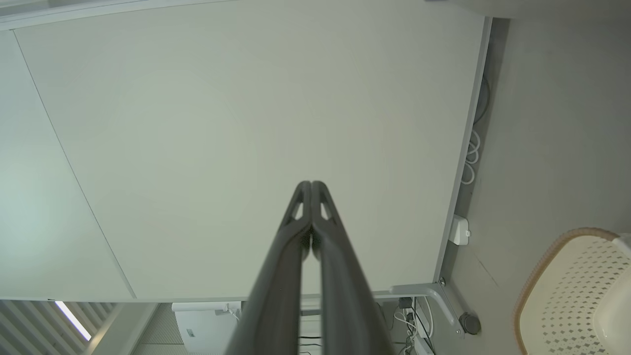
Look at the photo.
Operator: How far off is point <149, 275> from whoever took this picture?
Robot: 878mm
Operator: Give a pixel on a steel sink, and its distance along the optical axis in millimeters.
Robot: no steel sink in this image
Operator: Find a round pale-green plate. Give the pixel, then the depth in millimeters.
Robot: not found
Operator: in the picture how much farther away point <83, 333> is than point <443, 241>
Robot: 1135mm
